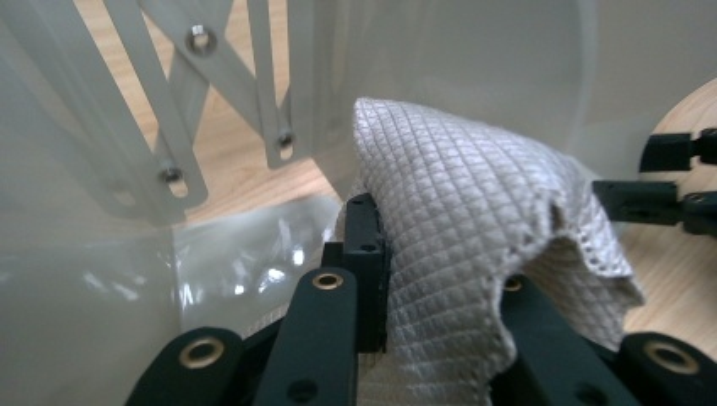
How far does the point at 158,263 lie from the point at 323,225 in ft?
0.266

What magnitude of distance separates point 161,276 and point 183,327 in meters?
0.027

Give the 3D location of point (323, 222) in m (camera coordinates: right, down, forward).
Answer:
(-0.019, 0.010, 0.196)

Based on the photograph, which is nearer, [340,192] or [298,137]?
[298,137]

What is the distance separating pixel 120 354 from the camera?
0.150 m

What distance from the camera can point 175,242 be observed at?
0.179 meters

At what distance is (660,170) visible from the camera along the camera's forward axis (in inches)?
8.72

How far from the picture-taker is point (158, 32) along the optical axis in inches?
4.57

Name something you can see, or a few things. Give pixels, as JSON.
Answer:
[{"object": "grey cloth", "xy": [474, 235]}]

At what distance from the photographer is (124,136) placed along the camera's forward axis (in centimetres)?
13.9

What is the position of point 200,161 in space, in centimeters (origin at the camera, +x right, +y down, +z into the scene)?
(-9.0, -2.4, 20.8)

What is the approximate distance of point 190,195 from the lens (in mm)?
177

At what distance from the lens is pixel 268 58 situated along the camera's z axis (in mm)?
142

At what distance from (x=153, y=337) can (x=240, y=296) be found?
0.127 ft

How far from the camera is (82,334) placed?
5.99 inches

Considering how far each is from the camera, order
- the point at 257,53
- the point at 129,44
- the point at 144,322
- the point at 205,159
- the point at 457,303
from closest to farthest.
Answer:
the point at 457,303 → the point at 129,44 → the point at 257,53 → the point at 144,322 → the point at 205,159

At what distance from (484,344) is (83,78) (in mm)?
138

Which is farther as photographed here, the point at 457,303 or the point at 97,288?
the point at 97,288
